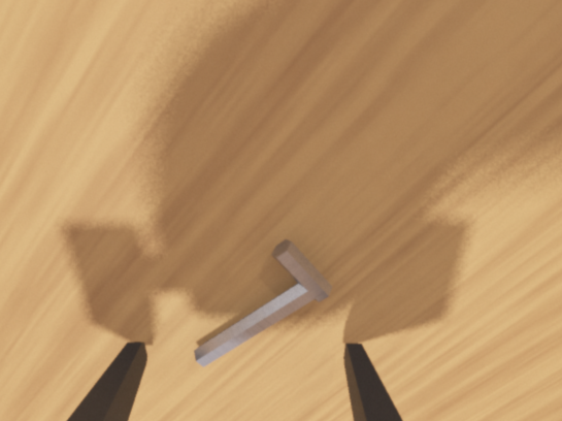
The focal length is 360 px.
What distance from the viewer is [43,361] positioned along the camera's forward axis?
122mm

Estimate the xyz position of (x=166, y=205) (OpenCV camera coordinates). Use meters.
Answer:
(-0.031, -0.001, 0.098)

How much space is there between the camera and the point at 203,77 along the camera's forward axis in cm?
8.4

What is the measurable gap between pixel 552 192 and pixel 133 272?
0.119 metres

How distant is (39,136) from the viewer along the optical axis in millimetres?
89

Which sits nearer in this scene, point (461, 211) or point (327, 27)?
point (327, 27)

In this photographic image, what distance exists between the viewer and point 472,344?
0.404 ft

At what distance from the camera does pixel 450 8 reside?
3.14 inches

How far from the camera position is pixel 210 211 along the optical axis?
0.325ft

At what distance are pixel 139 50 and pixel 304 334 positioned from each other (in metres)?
0.094

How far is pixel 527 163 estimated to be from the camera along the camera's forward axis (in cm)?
9.6

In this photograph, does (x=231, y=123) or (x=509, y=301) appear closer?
(x=231, y=123)

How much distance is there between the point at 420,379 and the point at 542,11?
0.114m

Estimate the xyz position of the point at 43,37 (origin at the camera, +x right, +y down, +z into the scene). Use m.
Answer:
(-0.053, -0.038, 0.079)

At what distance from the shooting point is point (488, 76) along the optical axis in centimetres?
8.6

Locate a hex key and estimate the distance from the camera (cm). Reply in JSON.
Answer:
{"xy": [273, 308], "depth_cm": 10.8}
